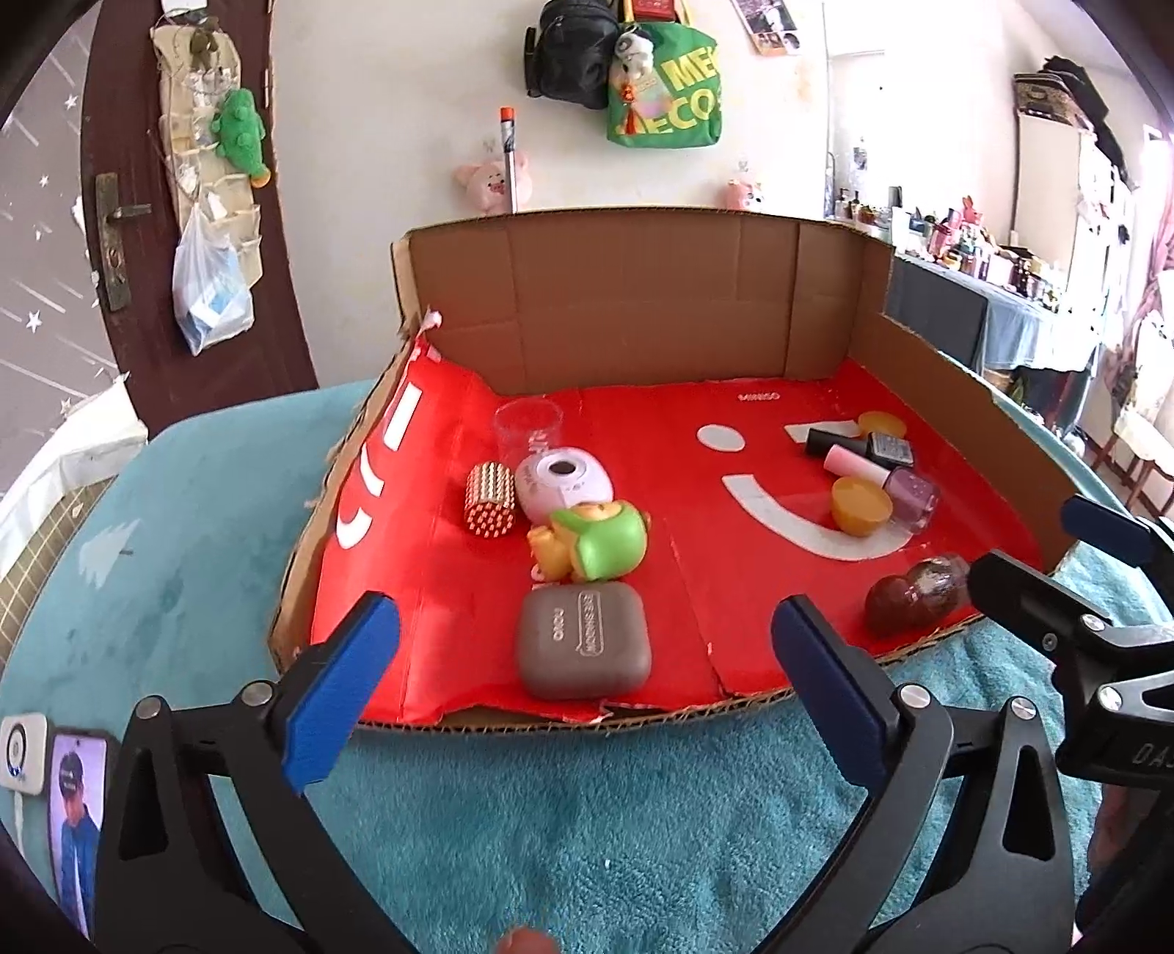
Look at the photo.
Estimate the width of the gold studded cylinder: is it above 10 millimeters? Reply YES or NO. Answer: YES
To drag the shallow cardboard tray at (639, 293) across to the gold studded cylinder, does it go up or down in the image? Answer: down
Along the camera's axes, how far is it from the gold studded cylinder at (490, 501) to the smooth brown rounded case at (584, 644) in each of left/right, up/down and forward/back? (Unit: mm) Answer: right 44 millimeters, down 47 millimeters, back 60 millimeters
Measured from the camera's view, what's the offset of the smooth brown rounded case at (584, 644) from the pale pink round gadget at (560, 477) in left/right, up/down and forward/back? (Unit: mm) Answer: right 12 millimeters, down 58 millimeters, back 69 millimeters
